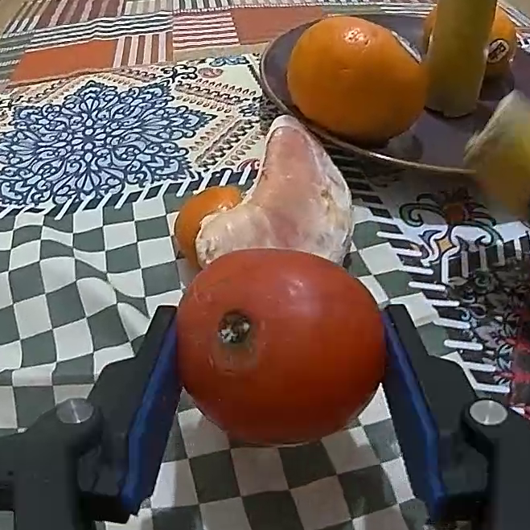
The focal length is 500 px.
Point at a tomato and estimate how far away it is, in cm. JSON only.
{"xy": [281, 339], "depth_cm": 9.2}
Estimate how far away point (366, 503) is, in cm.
12.3
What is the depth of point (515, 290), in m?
0.185
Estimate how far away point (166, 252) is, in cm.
20.3
